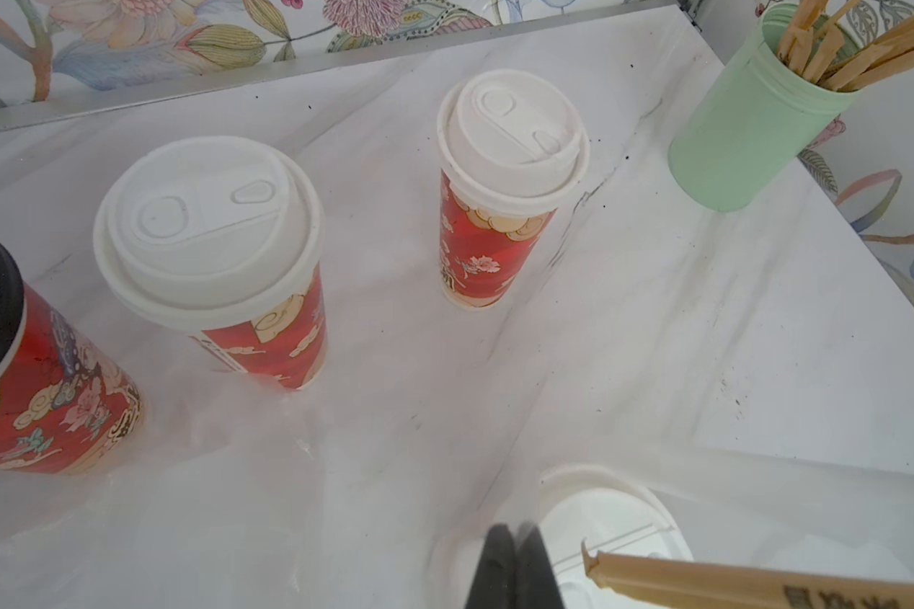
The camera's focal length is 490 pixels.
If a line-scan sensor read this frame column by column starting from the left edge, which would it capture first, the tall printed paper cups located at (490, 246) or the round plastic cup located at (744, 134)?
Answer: the tall printed paper cups
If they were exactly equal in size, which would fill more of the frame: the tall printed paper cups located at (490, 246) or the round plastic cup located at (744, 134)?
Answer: the tall printed paper cups
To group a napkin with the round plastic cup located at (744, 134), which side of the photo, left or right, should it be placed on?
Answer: right
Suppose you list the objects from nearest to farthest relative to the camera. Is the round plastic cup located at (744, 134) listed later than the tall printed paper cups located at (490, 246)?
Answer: yes
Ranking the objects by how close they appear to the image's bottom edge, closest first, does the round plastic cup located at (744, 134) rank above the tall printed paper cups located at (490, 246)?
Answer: no
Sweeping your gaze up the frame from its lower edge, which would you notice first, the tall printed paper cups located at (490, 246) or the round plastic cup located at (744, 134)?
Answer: the tall printed paper cups
